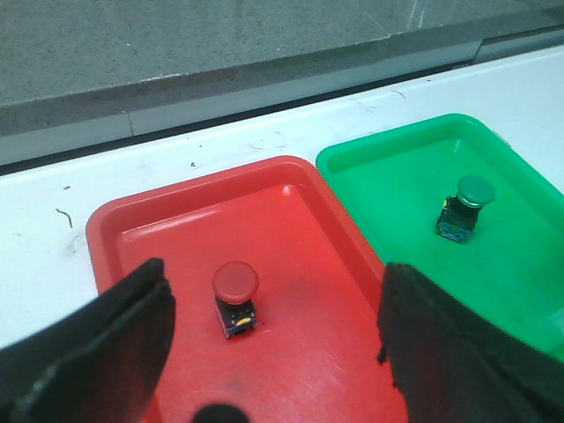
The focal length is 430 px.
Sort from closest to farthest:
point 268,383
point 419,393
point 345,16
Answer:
point 419,393, point 268,383, point 345,16

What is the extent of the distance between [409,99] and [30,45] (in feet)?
1.721

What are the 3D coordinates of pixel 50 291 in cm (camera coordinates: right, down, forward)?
(-22.4, 9.6, 42.1)

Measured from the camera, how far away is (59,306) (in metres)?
0.411

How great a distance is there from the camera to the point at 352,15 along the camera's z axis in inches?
25.20

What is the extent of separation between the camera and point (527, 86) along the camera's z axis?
72.3 cm

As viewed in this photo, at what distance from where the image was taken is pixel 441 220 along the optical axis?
0.491 meters

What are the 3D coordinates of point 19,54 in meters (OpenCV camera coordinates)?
(-0.309, -0.162, 0.512)

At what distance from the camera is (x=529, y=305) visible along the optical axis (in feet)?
1.475

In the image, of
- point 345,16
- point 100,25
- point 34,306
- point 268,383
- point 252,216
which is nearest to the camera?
point 268,383

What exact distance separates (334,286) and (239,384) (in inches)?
5.26

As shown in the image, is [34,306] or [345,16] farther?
[345,16]

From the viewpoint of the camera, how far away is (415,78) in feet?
2.341

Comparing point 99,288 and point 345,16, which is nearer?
point 99,288

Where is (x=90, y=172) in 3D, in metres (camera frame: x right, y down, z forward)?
(-0.233, -0.024, 0.527)

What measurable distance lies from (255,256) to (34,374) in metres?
0.401

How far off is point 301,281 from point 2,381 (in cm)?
39.5

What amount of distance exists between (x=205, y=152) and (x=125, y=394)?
1.621ft

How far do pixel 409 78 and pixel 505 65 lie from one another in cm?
19.2

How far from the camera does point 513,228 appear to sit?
517mm

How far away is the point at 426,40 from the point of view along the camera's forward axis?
2.118ft

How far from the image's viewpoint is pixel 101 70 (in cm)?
50.5

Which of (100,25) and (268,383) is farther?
(100,25)
